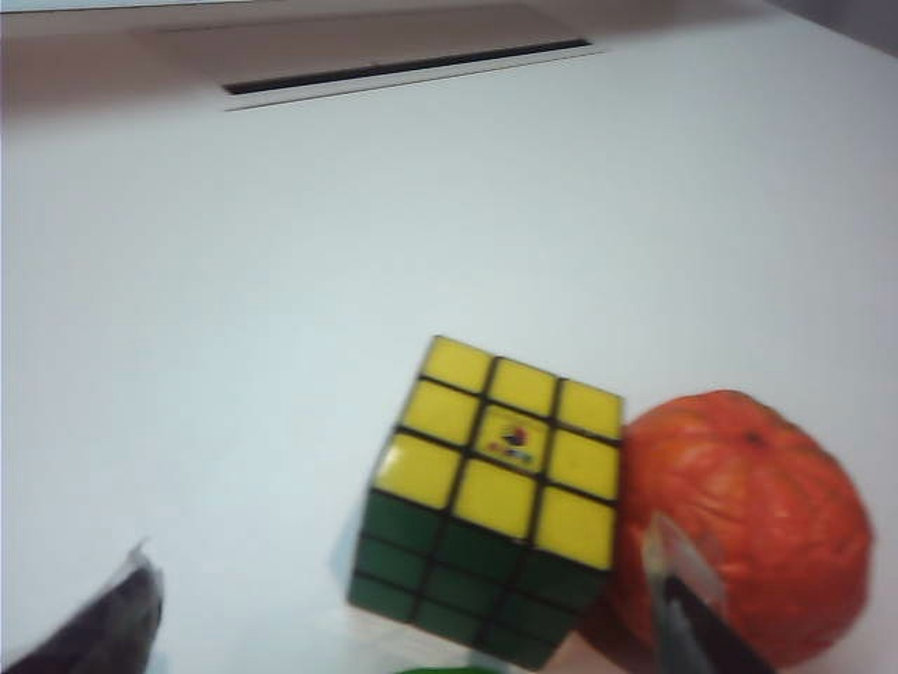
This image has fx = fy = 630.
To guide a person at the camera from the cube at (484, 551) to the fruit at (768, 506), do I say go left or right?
right
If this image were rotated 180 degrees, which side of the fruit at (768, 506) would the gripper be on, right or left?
right
